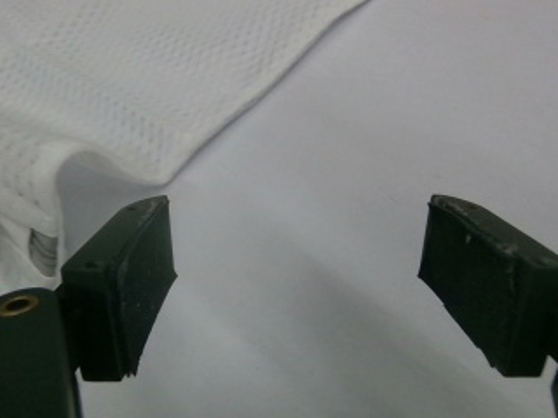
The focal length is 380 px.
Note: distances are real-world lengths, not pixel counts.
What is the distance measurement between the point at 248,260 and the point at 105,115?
109 millimetres

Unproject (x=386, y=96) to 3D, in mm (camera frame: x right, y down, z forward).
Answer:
(55, -57, 194)

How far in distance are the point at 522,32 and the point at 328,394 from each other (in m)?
0.210

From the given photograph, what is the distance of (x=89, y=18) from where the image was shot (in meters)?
0.238

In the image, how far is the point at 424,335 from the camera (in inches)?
5.38

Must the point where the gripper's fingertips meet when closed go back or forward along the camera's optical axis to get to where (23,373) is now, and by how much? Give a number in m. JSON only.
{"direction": "back", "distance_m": 0.059}

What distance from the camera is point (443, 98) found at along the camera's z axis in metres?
0.189

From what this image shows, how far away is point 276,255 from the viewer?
15.7 centimetres

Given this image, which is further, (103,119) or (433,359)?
(103,119)

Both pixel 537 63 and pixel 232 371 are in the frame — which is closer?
pixel 232 371

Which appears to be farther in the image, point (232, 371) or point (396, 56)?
point (396, 56)

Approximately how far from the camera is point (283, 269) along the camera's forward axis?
15.3 centimetres

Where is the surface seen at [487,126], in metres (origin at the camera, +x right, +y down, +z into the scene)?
(0.098, -0.039, 0.178)

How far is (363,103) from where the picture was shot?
0.193 metres

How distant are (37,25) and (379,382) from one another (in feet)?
0.918

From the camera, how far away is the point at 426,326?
0.453ft

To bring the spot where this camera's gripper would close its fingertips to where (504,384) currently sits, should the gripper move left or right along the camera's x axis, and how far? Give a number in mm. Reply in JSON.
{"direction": "right", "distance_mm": 68}

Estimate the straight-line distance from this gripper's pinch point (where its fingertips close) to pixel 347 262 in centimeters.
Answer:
4.7

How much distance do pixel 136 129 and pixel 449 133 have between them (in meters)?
0.150

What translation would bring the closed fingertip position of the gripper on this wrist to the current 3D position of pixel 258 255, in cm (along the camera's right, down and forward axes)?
(-1.6, 1.3, 4.5)

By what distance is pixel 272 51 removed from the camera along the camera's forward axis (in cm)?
21.0

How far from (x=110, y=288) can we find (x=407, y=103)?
168 mm

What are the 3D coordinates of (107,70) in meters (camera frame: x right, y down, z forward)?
(-0.096, -0.078, 0.211)

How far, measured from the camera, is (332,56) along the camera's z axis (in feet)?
0.681

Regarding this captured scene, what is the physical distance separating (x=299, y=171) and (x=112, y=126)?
96 mm
